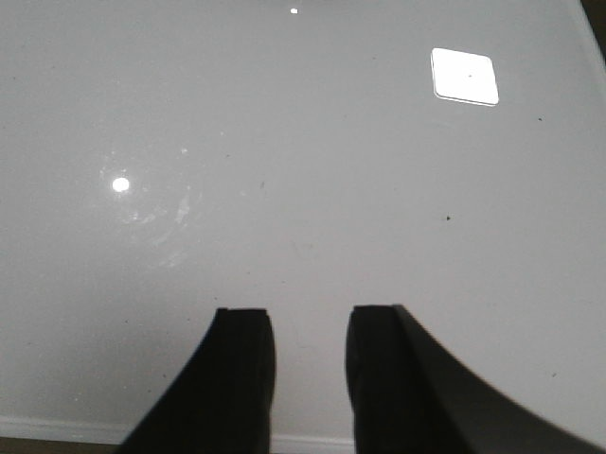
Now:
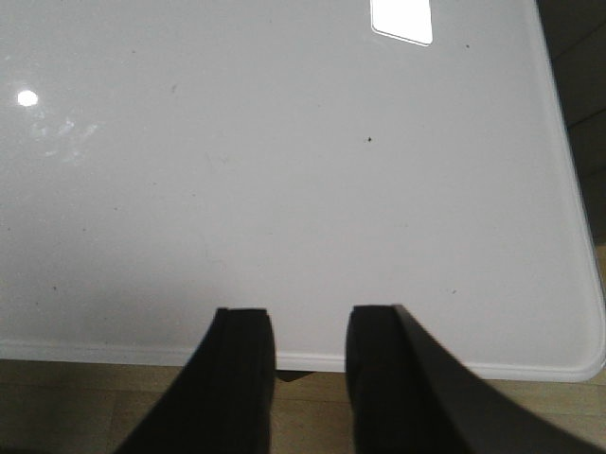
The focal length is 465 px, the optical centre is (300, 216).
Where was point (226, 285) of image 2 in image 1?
[317, 370]
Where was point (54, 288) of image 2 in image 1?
[163, 375]
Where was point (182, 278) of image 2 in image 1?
hidden
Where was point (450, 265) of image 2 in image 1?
[546, 345]
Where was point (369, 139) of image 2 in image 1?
[448, 218]
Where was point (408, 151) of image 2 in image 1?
[489, 227]
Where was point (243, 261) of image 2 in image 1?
[332, 345]
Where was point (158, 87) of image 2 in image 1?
[248, 184]
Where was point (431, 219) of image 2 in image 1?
[520, 297]
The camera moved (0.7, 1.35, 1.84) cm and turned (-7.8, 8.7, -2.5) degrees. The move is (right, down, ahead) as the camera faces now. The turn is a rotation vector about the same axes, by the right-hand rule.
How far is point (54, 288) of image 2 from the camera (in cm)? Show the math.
Same point in image 1: (163, 375)
Lens distortion: small
With the camera's turn undone = (163, 375) rotated by (7.8, -8.7, 2.5) degrees = (83, 306)
Parallax in x = 83 - 54 = 29 px
Pixels from centre = 83 - 300 = -217 px
Depth = (focal length × move right - pixels from centre × move ahead) / parallax = (465 × 0.7 - (-217) × 1.84) / 29 = (325.5 - (-399.28)) / 29 = 724.78 / 29 = 25.0 cm
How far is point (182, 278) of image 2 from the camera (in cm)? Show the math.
Same point in image 1: hidden, so can't triangulate
Estimated depth ≈ 28.2 cm
